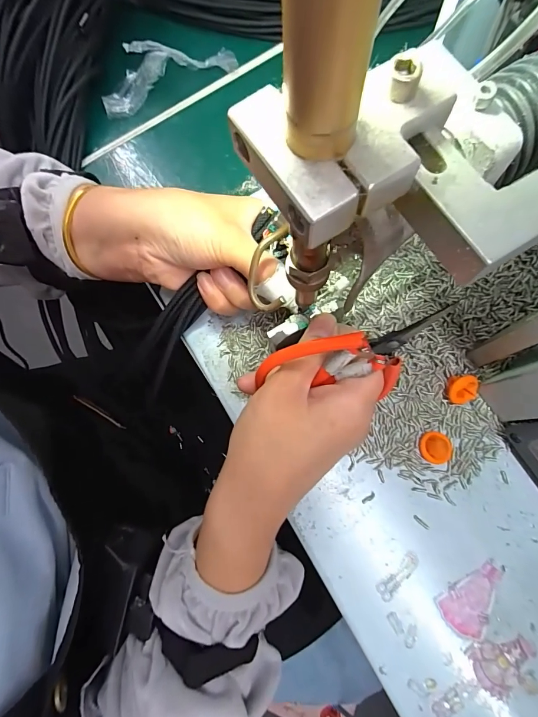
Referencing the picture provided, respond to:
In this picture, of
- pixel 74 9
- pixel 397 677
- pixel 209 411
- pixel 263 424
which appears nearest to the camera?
pixel 263 424

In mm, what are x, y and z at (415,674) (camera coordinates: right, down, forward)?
(84, 181, 194)

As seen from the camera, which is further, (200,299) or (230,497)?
(200,299)

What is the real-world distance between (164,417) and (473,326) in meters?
0.332

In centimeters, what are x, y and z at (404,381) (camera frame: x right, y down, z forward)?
(9.1, 1.6, 23.1)

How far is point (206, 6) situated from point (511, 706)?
56.1cm

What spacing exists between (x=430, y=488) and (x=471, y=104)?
0.649ft

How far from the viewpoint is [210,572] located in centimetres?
17.6

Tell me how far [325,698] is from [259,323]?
454 millimetres

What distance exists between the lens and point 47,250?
8.53 inches

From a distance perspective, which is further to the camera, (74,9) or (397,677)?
(74,9)

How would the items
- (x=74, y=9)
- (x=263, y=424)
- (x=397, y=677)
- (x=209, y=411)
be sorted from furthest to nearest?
(x=209, y=411)
(x=74, y=9)
(x=397, y=677)
(x=263, y=424)

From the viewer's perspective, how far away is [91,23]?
297 mm

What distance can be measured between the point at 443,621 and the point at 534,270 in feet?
0.769

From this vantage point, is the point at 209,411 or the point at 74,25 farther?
the point at 209,411

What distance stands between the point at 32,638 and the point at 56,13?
43.0 cm

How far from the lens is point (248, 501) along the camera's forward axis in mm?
170

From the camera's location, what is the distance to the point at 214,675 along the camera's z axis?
0.181 m

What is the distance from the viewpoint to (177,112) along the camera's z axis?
0.317 m

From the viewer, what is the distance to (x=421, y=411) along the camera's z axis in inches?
8.96

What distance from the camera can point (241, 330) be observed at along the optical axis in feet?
0.816

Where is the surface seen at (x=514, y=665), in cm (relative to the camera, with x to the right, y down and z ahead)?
(13.9, 17.4, 19.1)

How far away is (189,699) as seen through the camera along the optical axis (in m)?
0.174
